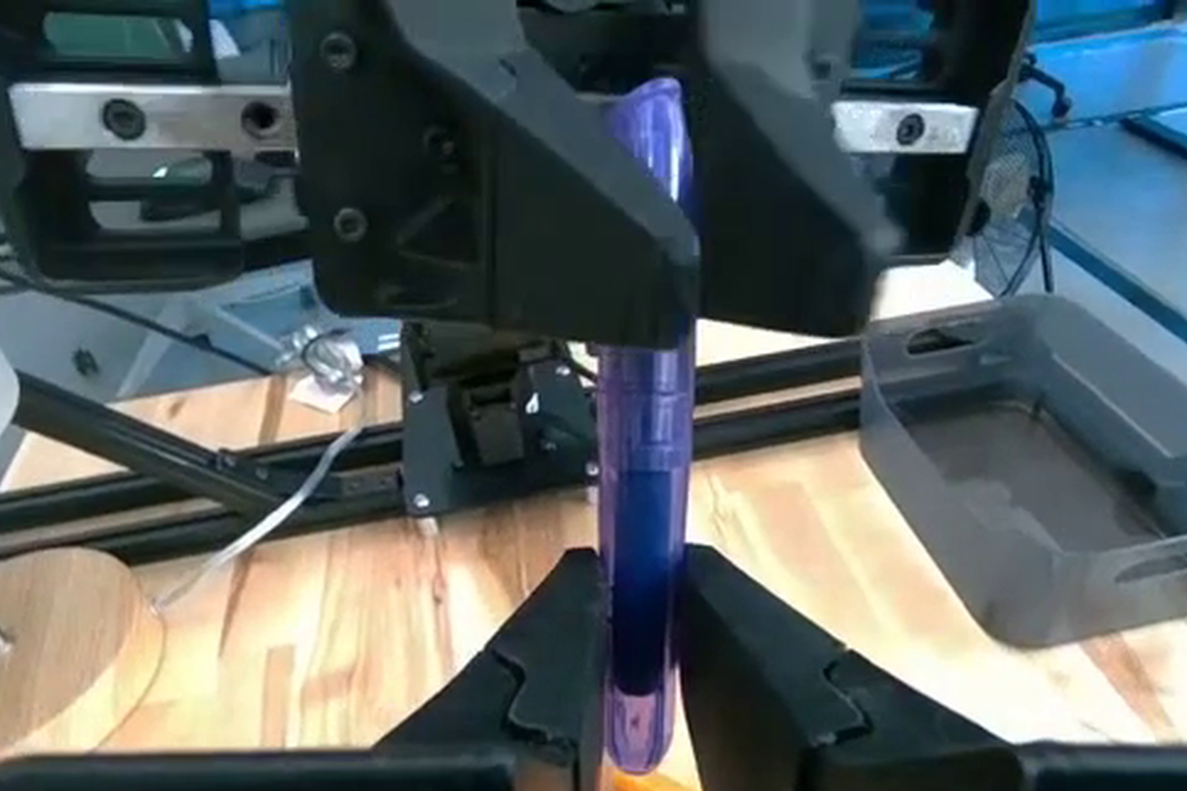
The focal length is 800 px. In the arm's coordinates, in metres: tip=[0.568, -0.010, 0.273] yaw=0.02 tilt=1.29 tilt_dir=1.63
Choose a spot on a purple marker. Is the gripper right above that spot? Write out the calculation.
Purple marker: at (645, 377)
Where the gripper would land: (646, 578)
Offset right in the image ≈ 0.002 m
Offset up in the image ≈ 0.001 m
Image right, in the arm's axes = (cos(yaw), sin(yaw)) = (cos(0.02), sin(0.02)) = (1.000, 0.020)
Image up, in the arm's axes = (-sin(yaw), cos(yaw)) = (-0.020, 1.000)
Move = offset right · image right + offset up · image up = 0.002 · (1.000, 0.020) + 0.001 · (-0.020, 1.000) = (0.002, 0.001) m
Goal = tip + move = (0.568, -0.010) + (0.002, 0.001) = (0.570, -0.009) m
Length of the move = √(0.002² + 0.001²) = 0.002 m
Lined up (within 0.02 m)? 0.002 < 0.02, so yes
